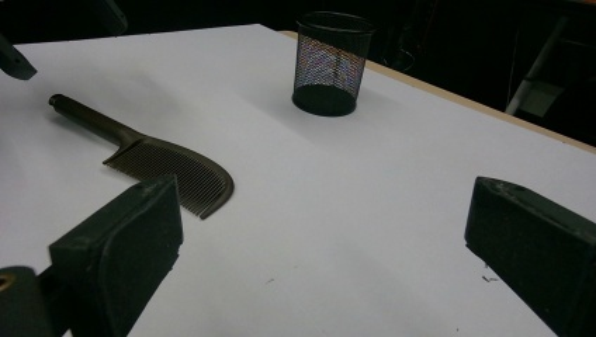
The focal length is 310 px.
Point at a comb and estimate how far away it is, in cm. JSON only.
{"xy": [148, 157], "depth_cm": 25.9}
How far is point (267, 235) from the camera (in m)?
0.214
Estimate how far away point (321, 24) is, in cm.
35.4
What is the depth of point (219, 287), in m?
0.180
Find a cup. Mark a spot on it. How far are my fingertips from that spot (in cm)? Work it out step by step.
Where the fingertips would meet: at (321, 185), depth ≈ 11.2 cm
Cup: at (333, 32), depth ≈ 30.7 cm
Forward = object depth - fingertip depth = 30.7 - 11.2 = 19.5 cm
Right of the fingertips ≈ 2.8 cm
Down from the fingertips ≈ -14.3 cm
Straight-line distance = √(forward² + right² + down²) = √(19.5² + 2.8² + (-14.3)²) = 24.3 cm
